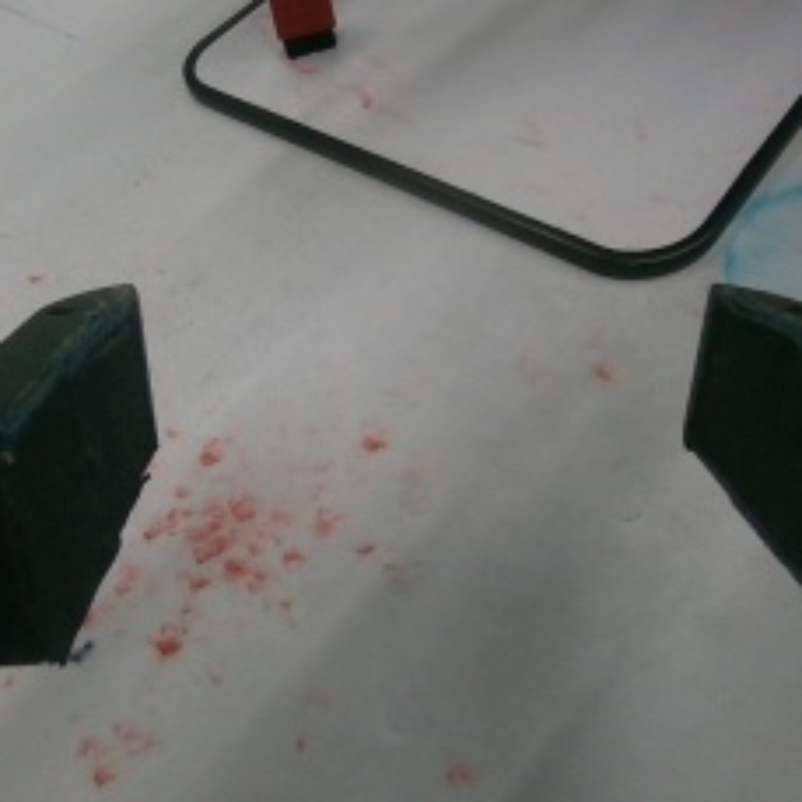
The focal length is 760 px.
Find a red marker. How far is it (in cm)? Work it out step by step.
Pixel: (316, 33)
Endpoints: (274, 11), (329, 0)
Apparent span = √((329 - 274)² + (11 - 0)²) = 56 px
Real span ≈ 1.5 cm
Depth = focal length × real span / apparent span = 760 × 1.5 / 56 = 20.4 cm
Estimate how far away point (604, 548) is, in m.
0.127
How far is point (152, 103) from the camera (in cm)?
22.2
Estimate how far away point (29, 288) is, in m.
0.187
